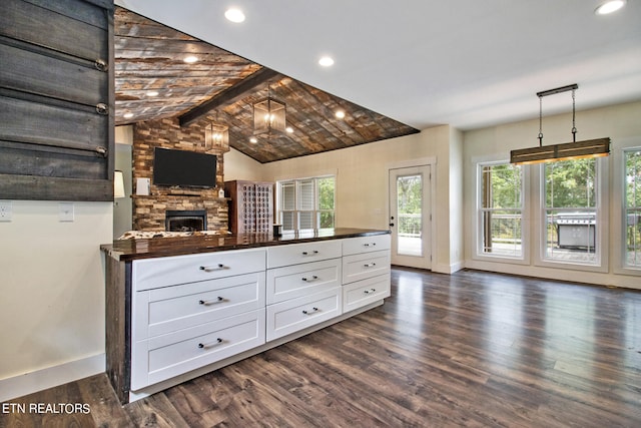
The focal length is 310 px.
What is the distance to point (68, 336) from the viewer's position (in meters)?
2.02

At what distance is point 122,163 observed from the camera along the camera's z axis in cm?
658

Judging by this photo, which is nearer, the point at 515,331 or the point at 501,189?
the point at 515,331

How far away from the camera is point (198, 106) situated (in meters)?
6.42

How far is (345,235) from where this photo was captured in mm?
3125

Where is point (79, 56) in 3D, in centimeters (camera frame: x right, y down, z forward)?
(-161, -105, 206)

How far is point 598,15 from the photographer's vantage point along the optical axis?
2.43 meters

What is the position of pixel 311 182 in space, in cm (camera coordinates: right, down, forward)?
(-23, -83, 820)

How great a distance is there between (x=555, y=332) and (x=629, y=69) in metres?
2.98

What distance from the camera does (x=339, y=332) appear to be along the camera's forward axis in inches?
113

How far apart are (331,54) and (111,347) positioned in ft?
10.2

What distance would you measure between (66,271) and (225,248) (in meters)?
1.03

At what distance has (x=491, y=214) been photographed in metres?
5.72

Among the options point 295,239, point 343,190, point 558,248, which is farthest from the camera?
point 343,190

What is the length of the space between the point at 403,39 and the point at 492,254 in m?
4.42

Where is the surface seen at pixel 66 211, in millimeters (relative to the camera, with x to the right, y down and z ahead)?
(-1665, -13, 2021)

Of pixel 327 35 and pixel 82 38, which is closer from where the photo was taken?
pixel 82 38

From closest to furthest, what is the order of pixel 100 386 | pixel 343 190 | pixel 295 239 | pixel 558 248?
1. pixel 100 386
2. pixel 295 239
3. pixel 558 248
4. pixel 343 190

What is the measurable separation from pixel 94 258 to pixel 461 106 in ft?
15.8

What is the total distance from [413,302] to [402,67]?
2747mm

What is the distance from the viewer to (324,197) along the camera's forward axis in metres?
7.90

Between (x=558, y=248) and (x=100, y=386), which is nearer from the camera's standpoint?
(x=100, y=386)

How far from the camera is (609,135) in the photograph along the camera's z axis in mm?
4535
